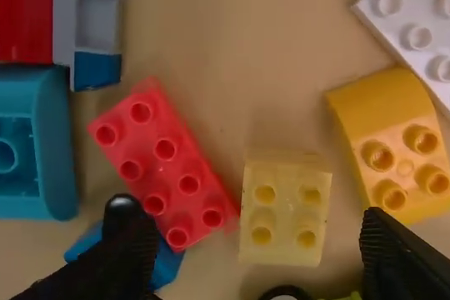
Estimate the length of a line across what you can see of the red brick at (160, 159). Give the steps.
Real span: about 6.2 cm
Edges: (120, 102), (211, 231)
Span in pixels = sqrt((211 - 120)^2 + (231 - 102)^2) = 158 px
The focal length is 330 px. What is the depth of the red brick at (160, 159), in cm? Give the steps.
Depth = focal length * real span / span in pixels = 330 * 6.2 / 158 = 12.9 cm
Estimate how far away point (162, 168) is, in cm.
12.8
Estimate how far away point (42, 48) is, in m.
0.114
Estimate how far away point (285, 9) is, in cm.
12.8
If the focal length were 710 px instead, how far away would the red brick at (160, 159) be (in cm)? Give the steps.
Depth = focal length * real span / span in pixels = 710 * 6.2 / 158 = 27.9 cm
